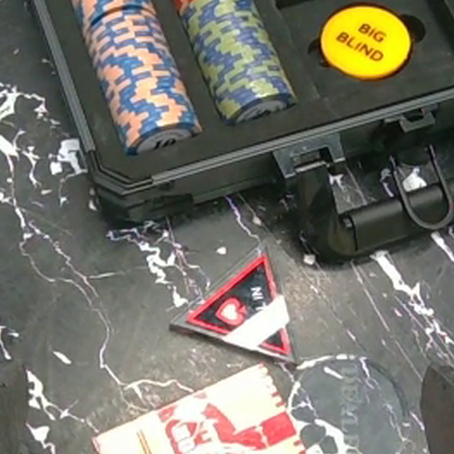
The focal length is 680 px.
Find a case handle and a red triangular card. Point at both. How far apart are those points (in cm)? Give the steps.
Case handle: at (339, 235), depth ≈ 35.9 cm
Red triangular card: at (242, 309), depth ≈ 35.8 cm
Offset in the image plane ≈ 6.5 cm
Depth offset = 35.9 - 35.8 = 0.1 cm
Straight-line distance = √(offset in the image plane² + depth offset²) = √(6.5² + 0.1²) = 6.5 cm
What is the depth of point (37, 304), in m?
0.355
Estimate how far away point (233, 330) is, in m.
0.354
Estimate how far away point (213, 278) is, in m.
0.369
